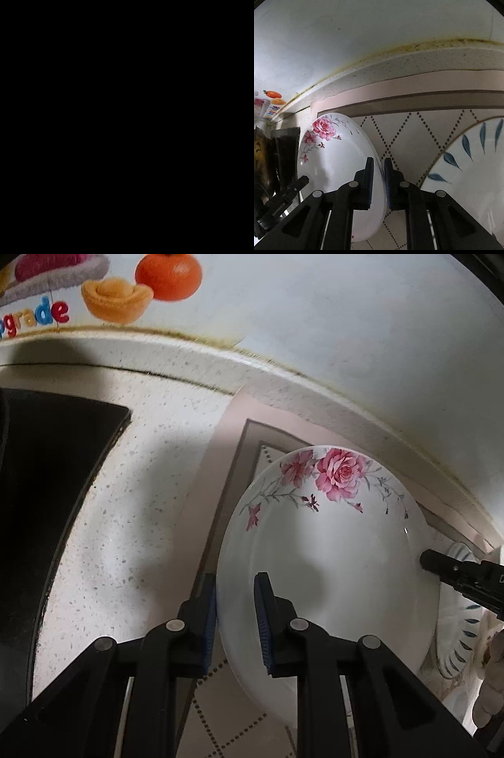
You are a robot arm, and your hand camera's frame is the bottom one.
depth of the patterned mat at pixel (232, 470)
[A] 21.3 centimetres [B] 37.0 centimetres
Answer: [A] 21.3 centimetres
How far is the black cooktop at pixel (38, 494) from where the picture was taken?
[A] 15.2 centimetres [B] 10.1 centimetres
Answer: [A] 15.2 centimetres
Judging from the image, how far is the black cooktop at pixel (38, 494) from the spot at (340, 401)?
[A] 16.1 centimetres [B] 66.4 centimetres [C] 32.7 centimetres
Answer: [C] 32.7 centimetres
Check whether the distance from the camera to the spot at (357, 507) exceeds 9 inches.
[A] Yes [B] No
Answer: [B] No
